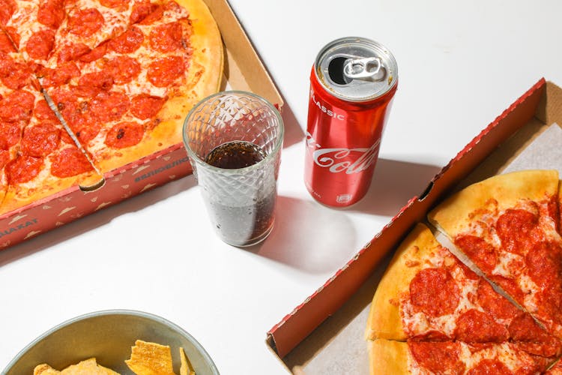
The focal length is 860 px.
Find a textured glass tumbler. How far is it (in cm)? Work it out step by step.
Position in the image: (225, 177)
Endpoints: (227, 91), (246, 244)
Size in the image = √((246 - 227)² + (244 - 91)²) = 154 px
Real size ≈ 11.6 cm
Depth = focal length · real size / size in the image = 860 · 11.6 / 154 = 64.8 cm
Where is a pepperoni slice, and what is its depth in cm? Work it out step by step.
Position in the image: (479, 328)
Endpoints: (456, 323), (509, 334)
Size in the image = √((509 - 456)² + (334 - 323)²) = 54 px
Real size ≈ 3.9 cm
Depth = focal length · real size / size in the image = 860 · 3.9 / 54 = 62.1 cm
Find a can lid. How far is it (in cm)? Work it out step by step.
Position in the image: (356, 69)
Endpoints: (315, 64), (397, 74)
Size in the image = √((397 - 315)² + (74 - 64)²) = 83 px
Real size ≈ 5.6 cm
Depth = focal length · real size / size in the image = 860 · 5.6 / 83 = 58.0 cm
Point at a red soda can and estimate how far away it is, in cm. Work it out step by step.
Position in the image: (346, 118)
Endpoints: (331, 205), (361, 39)
Size in the image = √((361 - 331)² + (205 - 39)²) = 169 px
Real size ≈ 11.6 cm
Depth = focal length · real size / size in the image = 860 · 11.6 / 169 = 59.0 cm
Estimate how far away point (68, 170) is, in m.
0.704
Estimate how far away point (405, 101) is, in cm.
76.4
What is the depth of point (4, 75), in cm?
76.3
